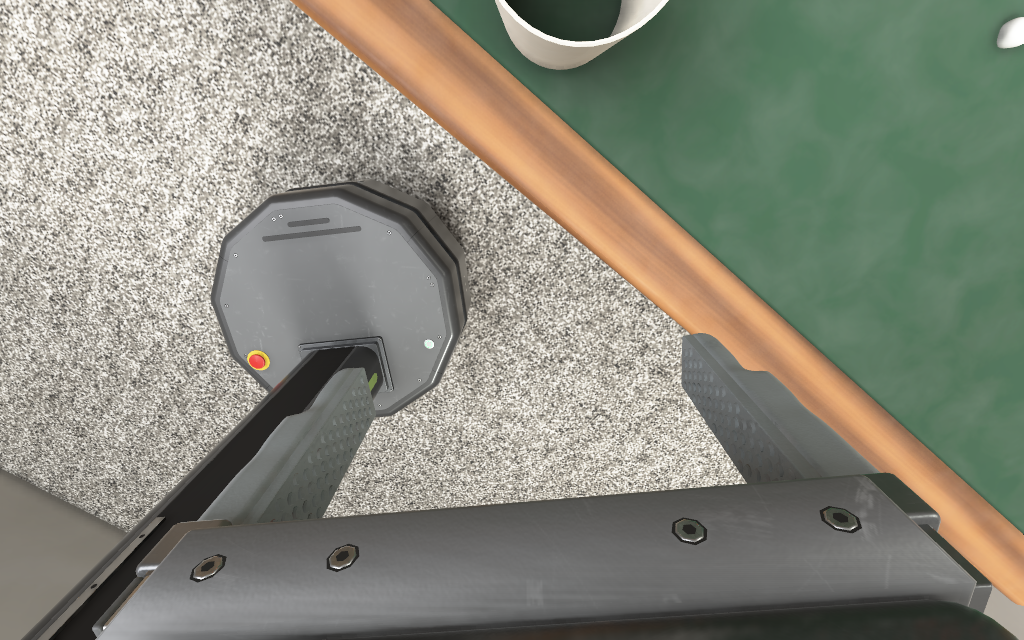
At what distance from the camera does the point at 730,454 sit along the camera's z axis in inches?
4.90

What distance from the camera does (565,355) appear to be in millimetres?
1259

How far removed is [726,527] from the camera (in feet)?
0.21

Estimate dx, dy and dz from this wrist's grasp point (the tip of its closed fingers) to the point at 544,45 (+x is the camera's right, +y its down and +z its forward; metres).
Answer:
(0.013, -0.166, 0.081)

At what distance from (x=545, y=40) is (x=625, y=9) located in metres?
0.13

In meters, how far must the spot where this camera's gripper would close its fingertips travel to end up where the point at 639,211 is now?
0.28

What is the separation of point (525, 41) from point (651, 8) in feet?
0.23

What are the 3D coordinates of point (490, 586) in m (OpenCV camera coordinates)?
(-0.003, 0.035, 0.060)

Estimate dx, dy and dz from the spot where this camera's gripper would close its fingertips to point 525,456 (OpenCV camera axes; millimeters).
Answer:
(37, 393, 1221)

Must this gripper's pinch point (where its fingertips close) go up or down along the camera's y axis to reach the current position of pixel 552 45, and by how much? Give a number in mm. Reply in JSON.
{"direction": "up", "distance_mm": 161}

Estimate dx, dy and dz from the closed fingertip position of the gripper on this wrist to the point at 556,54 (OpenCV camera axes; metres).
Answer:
(0.022, -0.172, 0.100)

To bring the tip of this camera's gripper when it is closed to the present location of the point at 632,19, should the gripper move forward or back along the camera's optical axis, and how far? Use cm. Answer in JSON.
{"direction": "forward", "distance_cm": 11.5}

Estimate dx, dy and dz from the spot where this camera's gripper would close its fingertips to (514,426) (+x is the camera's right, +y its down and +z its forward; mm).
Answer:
(3, 293, 1183)

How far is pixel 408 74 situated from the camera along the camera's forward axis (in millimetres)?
356

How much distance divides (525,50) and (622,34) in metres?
0.10

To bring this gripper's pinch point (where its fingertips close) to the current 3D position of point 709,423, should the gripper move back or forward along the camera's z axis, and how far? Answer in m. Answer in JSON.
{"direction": "back", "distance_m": 0.024}

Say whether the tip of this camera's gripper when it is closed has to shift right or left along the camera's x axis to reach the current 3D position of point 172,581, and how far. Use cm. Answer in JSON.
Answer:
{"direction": "left", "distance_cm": 5.4}

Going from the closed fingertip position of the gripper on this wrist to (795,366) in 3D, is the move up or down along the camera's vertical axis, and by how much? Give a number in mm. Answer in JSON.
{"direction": "down", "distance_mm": 25}

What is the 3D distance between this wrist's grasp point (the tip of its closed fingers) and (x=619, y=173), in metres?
0.27

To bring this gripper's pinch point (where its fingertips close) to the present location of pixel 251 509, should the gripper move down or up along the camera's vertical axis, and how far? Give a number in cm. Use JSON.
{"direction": "down", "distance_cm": 2.1}
